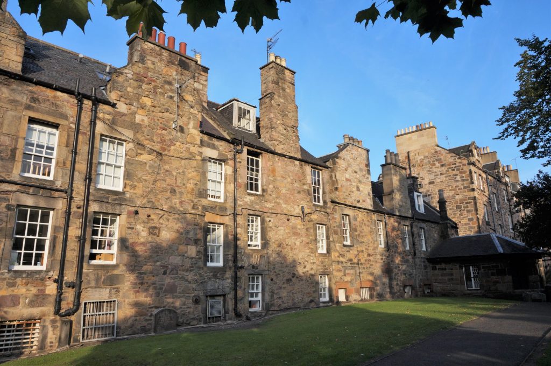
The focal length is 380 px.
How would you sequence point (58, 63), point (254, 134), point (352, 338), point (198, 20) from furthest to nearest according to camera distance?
point (254, 134), point (58, 63), point (352, 338), point (198, 20)

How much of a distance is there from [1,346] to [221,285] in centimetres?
716

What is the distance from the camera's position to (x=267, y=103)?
781 inches

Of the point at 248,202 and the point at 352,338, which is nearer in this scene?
the point at 352,338

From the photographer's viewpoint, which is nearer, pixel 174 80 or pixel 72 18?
pixel 72 18

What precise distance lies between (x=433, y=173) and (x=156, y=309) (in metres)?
29.3

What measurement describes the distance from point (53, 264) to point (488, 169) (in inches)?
1735

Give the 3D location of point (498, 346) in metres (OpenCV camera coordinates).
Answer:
(5.21, 3.83, 8.88)

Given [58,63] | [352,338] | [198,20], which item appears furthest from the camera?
[58,63]

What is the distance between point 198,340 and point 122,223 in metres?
4.85

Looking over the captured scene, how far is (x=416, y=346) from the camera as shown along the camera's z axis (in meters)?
9.13

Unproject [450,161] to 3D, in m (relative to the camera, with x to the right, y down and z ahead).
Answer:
(15.78, -1.97, 34.31)

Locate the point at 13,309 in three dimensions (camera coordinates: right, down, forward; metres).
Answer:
(-7.14, 3.46, 10.35)

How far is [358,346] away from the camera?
355 inches

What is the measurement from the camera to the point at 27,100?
38.3ft

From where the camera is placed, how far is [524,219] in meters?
20.6

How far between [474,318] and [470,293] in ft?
41.6

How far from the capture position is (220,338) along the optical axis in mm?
10844

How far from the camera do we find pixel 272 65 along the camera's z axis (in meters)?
20.5

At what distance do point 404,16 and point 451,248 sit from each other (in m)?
26.2

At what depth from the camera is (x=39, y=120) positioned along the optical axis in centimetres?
1191

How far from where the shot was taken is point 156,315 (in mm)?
12844

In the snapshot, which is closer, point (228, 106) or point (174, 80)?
point (174, 80)
